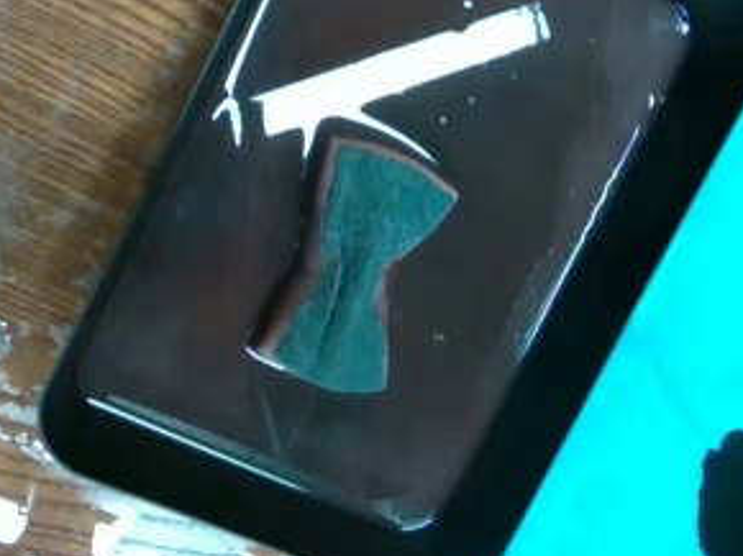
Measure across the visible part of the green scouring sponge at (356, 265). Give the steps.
Actual size ≈ 9.4 cm
Edges: (311, 380), (400, 156)
Apparent size = √((400 - 311)² + (380 - 156)²) = 241 px
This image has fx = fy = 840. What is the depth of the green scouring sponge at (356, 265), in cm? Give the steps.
Distance from the camera = focal length × actual size / apparent size = 840 × 9.4 / 241 = 32.8 cm
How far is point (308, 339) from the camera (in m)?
0.32
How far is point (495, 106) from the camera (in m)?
0.34
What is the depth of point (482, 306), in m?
0.35
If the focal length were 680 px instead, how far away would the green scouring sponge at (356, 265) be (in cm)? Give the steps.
Distance from the camera = focal length × actual size / apparent size = 680 × 9.4 / 241 = 26.5 cm
